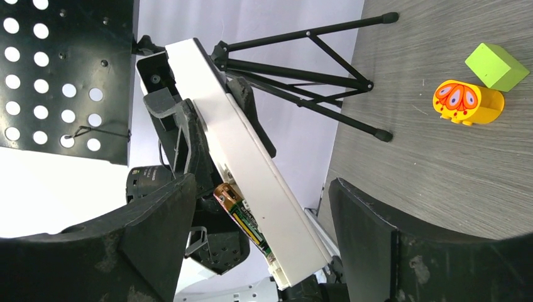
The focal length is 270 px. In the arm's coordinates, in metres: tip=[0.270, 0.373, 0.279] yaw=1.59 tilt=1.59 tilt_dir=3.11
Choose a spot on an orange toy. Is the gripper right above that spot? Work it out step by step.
Orange toy: at (469, 104)
Where the gripper would land: (262, 182)
Offset right in the picture ≈ 0.003 m
Offset up in the picture ≈ 0.143 m
Picture right, in the arm's axes = (cos(yaw), sin(yaw)) = (cos(1.59), sin(1.59)) = (-0.019, 1.000)
Picture up, in the arm's axes = (-sin(yaw), cos(yaw)) = (-1.000, -0.019)
Move = offset right × picture right + offset up × picture up = 0.003 × (-0.019, 1.000) + 0.143 × (-1.000, -0.019) = (-0.143, 0.000) m
Target = tip + move = (0.270, 0.373) + (-0.143, 0.000) = (0.127, 0.373) m
Length of the move = √((-0.143)² + 0.000²) = 0.143 m
Lined up (within 0.02 m)? 0.143 ≥ 0.02, so no
